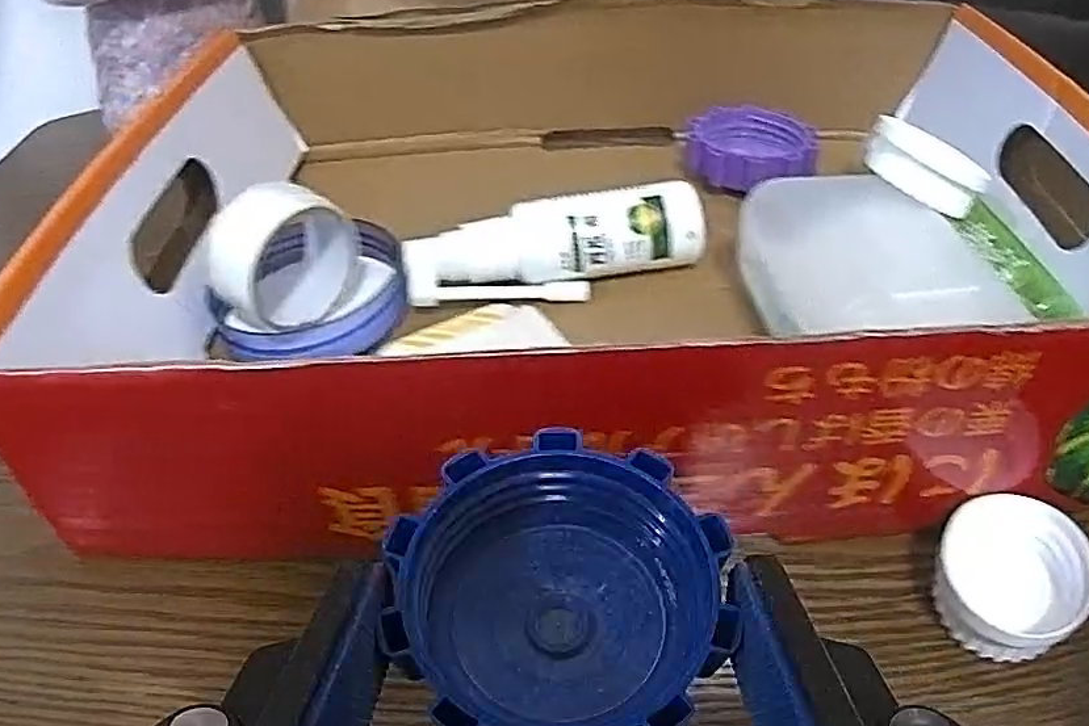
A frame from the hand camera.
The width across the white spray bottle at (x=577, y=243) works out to 3 centimetres.
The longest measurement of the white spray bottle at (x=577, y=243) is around 10 centimetres.
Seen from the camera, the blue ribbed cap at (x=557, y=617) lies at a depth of 12 centimetres.
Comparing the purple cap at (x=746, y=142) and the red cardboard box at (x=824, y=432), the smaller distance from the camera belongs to the red cardboard box.
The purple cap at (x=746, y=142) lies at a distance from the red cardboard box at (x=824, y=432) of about 17 centimetres.
